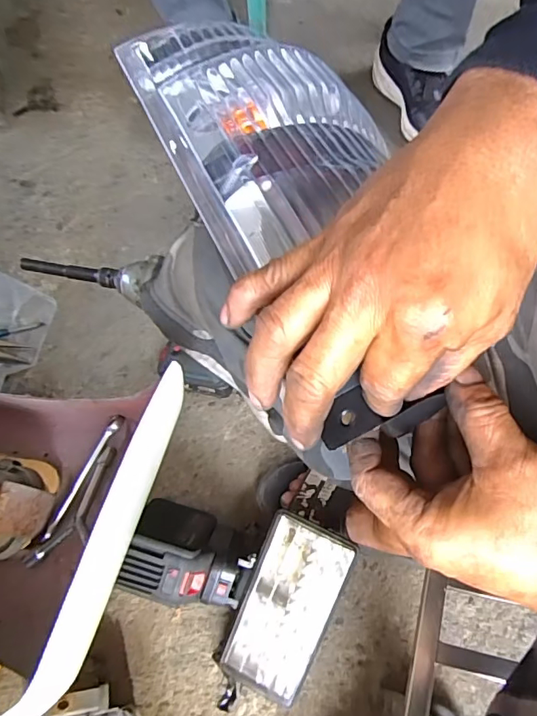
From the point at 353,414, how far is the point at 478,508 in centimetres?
7.6

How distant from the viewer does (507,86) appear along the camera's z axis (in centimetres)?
18.8

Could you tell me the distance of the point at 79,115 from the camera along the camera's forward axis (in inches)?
45.01

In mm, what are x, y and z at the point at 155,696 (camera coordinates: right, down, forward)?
(-135, 426, 582)

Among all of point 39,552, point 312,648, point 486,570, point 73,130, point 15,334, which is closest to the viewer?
point 486,570

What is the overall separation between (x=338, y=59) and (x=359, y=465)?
1135 mm

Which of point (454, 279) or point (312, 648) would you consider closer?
point (454, 279)

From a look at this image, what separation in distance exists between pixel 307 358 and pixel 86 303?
2.468 ft

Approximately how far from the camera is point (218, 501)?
27.16 inches

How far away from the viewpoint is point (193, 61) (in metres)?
0.374

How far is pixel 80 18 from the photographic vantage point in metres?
1.334

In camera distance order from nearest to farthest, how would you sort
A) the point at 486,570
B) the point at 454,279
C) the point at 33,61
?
the point at 454,279 < the point at 486,570 < the point at 33,61

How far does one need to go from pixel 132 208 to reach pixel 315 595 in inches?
30.33

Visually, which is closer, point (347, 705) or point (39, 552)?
point (39, 552)

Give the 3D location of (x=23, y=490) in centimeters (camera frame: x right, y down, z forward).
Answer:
(-20.2, 11.9, 43.6)

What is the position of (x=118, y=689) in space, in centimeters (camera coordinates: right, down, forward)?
(-17.9, 41.4, 58.5)

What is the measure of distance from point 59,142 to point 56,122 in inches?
2.23

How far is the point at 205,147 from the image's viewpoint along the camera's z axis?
0.314 m

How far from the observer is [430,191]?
7.21 inches

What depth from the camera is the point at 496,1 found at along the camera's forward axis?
1184 millimetres

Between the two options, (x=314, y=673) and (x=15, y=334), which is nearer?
(x=314, y=673)

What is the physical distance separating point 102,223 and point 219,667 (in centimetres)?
77.7

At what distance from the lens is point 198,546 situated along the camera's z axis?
558 millimetres
